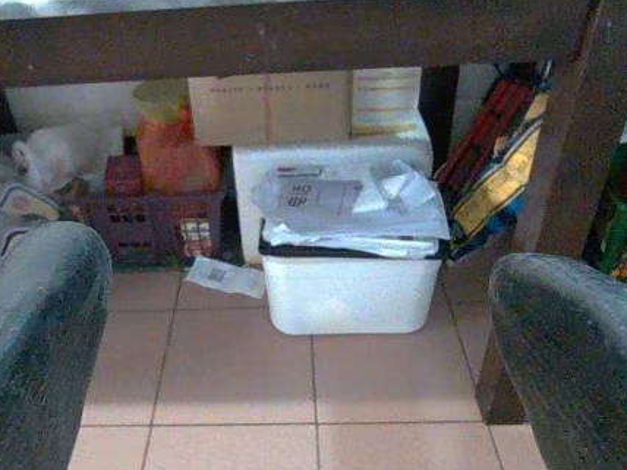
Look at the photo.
Input: Camera distance of the spot at (142, 182), in m? Just the number.
Output: 1.206
Input: What's the depth to the spot at (340, 333), in m? Just the number.
Output: 1.148
Input: Give the depth of the spot at (381, 325) relative to the camera. (in m) Just the number.
Output: 1.129
Input: For the log: distance between the spot at (340, 333) and the spot at (381, 325), in m? Just the number.
Output: 0.079
